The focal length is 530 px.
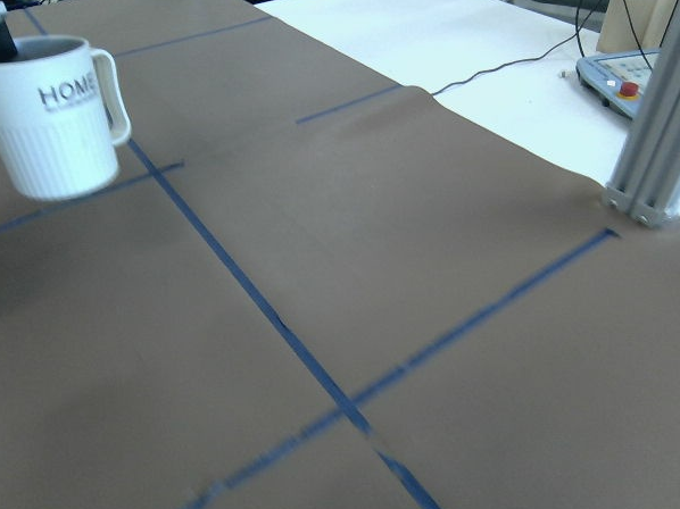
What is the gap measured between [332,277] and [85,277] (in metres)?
0.241

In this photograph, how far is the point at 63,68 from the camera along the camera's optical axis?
1.222 feet

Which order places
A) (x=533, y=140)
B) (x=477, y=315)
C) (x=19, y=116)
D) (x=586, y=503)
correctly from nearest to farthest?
(x=586, y=503)
(x=19, y=116)
(x=477, y=315)
(x=533, y=140)

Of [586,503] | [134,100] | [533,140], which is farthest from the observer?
[533,140]

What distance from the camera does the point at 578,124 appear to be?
918 millimetres

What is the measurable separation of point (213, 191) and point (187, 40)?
513 mm

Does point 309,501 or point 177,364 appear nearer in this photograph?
point 309,501

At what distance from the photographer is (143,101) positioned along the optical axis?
2.627 feet

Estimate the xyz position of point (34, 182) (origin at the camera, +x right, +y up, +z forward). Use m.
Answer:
(-0.238, 0.056, 0.409)

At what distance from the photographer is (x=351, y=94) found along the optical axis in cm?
80.2

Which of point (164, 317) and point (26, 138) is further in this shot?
point (164, 317)

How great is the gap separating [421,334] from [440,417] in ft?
0.262

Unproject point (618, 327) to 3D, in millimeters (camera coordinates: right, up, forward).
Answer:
(240, -63, 455)

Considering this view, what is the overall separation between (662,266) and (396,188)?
282mm

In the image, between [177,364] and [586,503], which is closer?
[586,503]

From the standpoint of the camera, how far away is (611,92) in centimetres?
93.6

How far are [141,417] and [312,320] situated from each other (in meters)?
0.158

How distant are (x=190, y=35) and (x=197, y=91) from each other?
25.2 cm

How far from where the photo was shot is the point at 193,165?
664 millimetres

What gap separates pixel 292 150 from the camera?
2.244 ft

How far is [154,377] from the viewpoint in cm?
42.2

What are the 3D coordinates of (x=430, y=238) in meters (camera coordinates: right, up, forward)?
(0.094, 0.017, 0.549)

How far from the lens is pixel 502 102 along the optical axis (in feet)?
3.242
